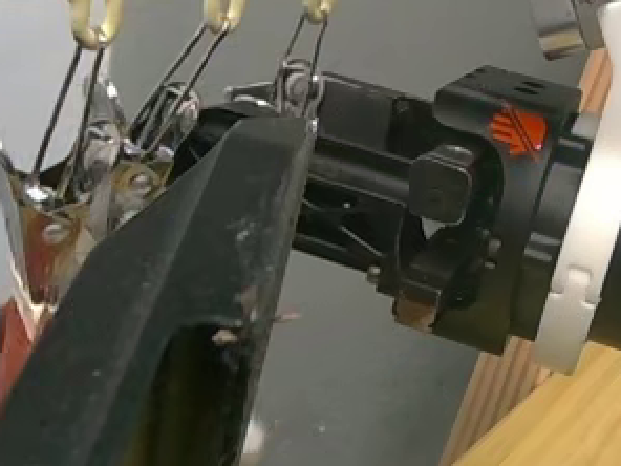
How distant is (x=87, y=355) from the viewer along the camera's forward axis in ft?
0.219

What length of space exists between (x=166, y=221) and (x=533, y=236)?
9.2cm

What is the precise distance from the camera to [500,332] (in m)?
0.162

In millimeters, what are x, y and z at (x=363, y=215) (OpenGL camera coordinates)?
(11, 3, -158)

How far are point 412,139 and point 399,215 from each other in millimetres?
18

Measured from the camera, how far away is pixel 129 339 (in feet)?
0.218

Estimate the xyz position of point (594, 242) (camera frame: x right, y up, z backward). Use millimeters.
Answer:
(53, -2, -148)

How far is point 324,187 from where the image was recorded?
0.159m

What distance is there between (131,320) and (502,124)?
99 mm

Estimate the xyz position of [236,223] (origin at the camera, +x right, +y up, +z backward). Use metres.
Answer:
(-0.006, 0.001, -0.075)

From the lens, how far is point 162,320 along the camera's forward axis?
0.067 metres

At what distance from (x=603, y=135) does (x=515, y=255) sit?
28mm

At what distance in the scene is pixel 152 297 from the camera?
6.9 centimetres

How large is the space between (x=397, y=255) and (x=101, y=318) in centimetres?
9.4

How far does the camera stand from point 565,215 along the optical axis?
14.9 centimetres

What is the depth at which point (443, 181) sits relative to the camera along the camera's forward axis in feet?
0.479

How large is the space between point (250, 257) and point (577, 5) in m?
0.094

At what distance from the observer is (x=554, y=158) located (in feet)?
0.491
